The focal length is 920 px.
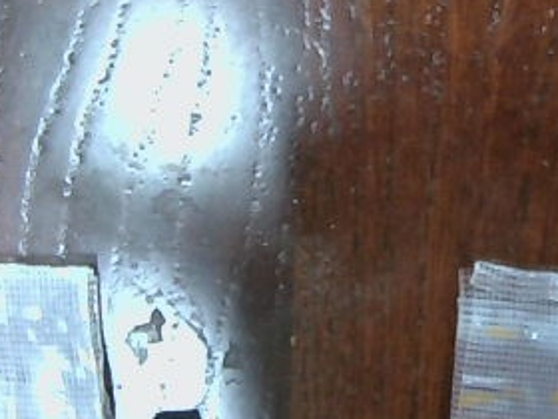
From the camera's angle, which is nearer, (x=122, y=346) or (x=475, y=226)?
(x=475, y=226)

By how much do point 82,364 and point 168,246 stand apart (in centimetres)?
3.6

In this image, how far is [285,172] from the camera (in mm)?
213

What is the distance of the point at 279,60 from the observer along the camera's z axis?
205 mm

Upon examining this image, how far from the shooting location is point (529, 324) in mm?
215

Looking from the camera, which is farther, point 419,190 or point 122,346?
point 122,346

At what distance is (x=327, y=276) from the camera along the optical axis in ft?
0.719

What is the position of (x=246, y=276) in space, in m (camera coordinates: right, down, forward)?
(-0.007, 0.016, 0.222)

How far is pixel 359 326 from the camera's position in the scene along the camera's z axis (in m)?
0.222

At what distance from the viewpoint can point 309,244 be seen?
21.7 centimetres

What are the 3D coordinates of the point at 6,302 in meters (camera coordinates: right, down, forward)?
(-0.063, 0.021, 0.229)

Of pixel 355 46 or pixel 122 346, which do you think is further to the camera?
pixel 122 346

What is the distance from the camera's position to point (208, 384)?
23.2 cm

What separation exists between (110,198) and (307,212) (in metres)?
0.046

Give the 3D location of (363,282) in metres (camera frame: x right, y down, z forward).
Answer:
(0.020, 0.017, 0.219)

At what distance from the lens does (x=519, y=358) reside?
0.217m

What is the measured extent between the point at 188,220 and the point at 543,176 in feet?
0.271

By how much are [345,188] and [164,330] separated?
56mm

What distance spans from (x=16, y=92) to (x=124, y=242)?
1.64 inches

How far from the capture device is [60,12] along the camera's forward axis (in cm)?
20.9
